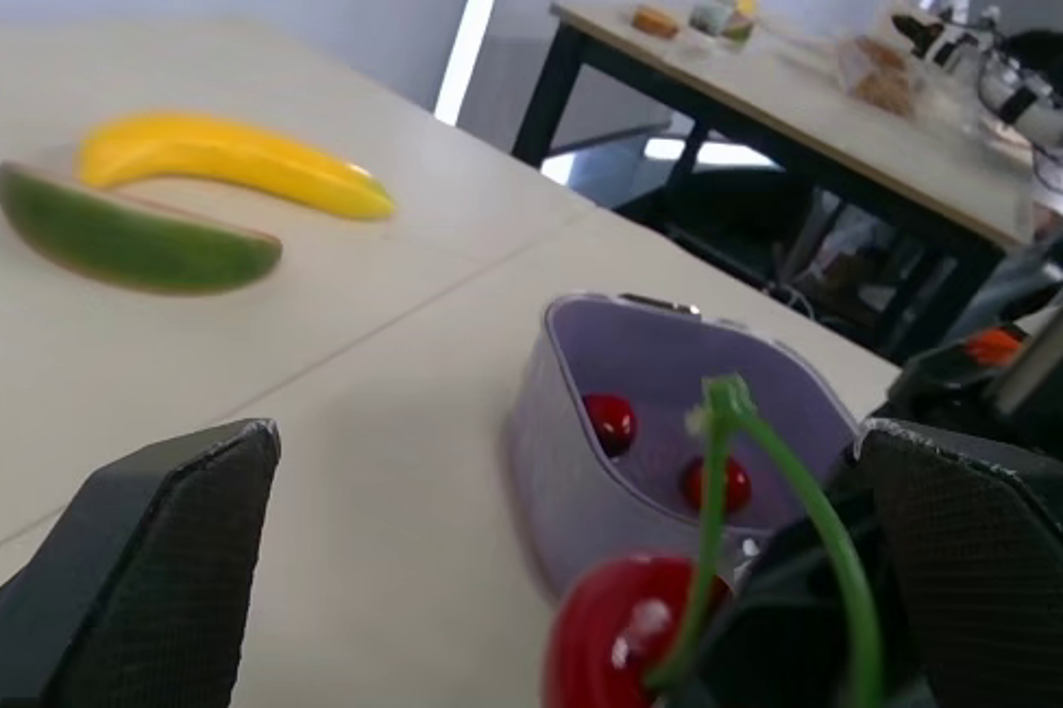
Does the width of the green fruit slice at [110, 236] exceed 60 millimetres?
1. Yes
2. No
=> 2
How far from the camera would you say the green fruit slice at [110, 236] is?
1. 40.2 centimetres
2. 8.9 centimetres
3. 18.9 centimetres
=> 1
